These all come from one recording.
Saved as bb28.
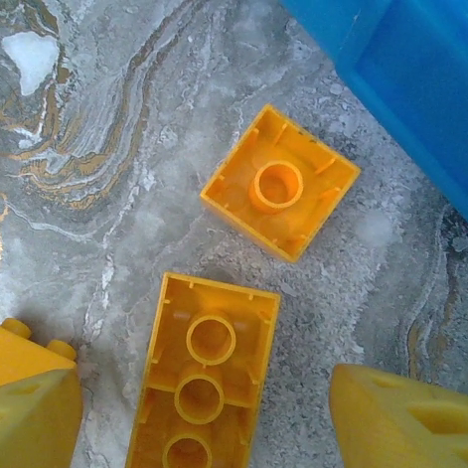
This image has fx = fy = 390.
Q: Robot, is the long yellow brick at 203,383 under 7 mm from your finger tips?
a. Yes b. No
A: b
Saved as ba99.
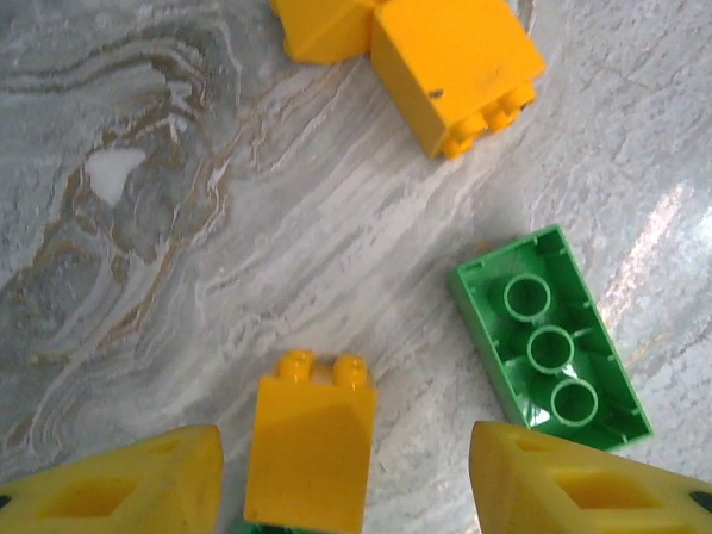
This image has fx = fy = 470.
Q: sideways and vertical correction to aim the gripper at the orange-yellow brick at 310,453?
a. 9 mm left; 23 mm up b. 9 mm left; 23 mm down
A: b
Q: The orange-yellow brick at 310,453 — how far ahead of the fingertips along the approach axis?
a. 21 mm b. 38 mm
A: a
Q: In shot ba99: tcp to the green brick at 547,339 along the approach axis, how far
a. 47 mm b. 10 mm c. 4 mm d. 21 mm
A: a
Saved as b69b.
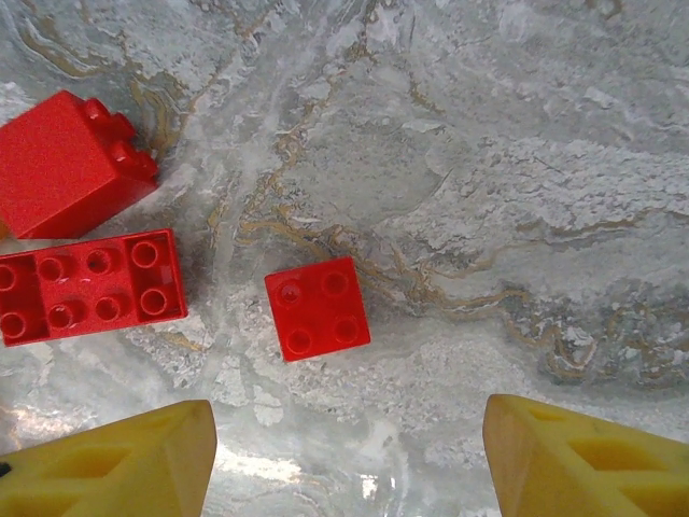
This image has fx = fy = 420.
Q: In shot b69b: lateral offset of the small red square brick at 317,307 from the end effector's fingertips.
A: 11 mm left
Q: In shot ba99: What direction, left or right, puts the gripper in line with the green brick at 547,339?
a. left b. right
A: b
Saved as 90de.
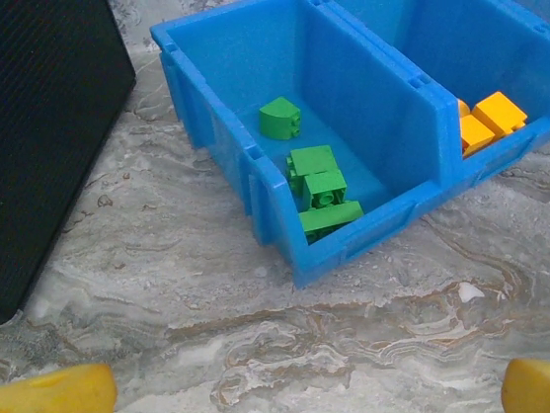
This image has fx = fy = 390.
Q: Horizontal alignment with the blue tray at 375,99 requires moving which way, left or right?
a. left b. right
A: b
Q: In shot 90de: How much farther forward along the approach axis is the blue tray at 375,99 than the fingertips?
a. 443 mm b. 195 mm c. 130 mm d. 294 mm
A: d
